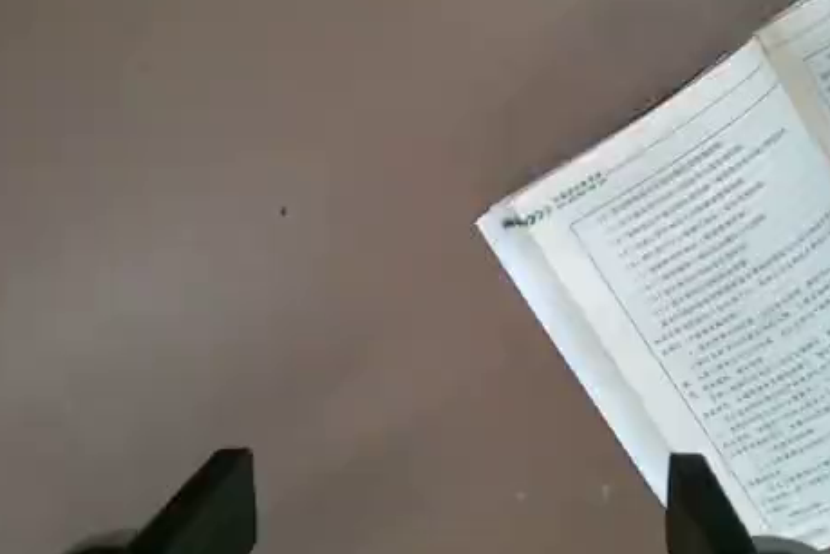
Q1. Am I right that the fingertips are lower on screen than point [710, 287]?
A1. Yes.

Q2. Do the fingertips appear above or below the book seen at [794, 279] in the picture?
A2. In the picture, the fingertips are below the book seen at [794, 279].

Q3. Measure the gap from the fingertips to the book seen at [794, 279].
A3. 0.225 meters, roughly.

